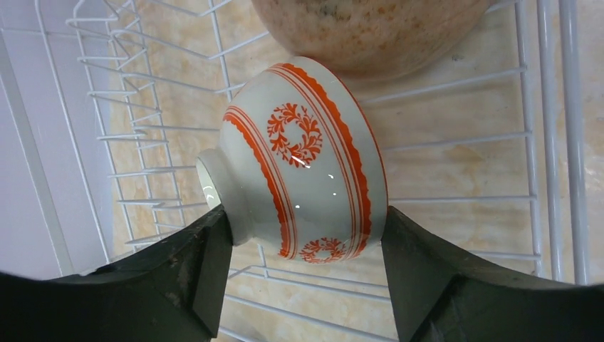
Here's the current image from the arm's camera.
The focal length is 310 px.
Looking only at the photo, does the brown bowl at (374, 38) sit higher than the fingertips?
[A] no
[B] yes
B
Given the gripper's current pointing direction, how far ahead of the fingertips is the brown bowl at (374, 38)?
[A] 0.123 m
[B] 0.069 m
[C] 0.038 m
C
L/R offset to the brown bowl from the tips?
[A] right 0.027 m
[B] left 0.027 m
A
